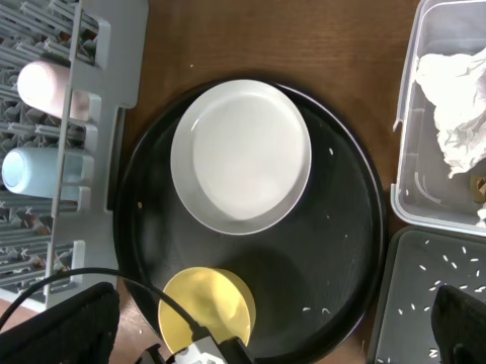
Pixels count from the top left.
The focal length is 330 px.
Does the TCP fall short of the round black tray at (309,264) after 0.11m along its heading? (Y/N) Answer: Y
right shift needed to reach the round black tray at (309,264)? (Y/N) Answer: Y
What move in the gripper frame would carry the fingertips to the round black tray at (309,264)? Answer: 0.040m to the right, 0.176m down, 0.237m forward
